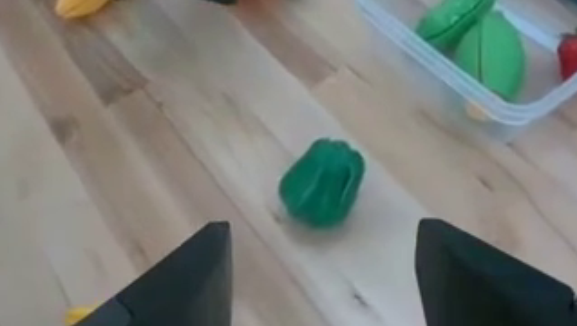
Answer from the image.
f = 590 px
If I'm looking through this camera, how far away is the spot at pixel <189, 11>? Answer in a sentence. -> The spot at pixel <189, 11> lies at roughly 0.500 m from the camera.
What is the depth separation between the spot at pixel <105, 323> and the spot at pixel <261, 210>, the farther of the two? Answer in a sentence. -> With the spot at pixel <105, 323> set to zero depth, the spot at pixel <261, 210> sits at 0.330 m.
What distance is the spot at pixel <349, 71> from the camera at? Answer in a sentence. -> The distance between the camera and the spot at pixel <349, 71> comes out to 0.457 m.
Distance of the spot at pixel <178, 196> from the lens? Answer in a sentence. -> The spot at pixel <178, 196> sits 0.405 m from the camera.
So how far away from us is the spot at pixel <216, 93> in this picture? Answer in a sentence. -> The depth of the spot at pixel <216, 93> is 0.452 m.
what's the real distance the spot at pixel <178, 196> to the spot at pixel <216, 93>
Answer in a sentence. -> Measured point to point, the spot at pixel <178, 196> and the spot at pixel <216, 93> are 0.092 m apart.
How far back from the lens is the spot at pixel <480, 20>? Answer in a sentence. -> The spot at pixel <480, 20> sits 0.419 m from the camera.
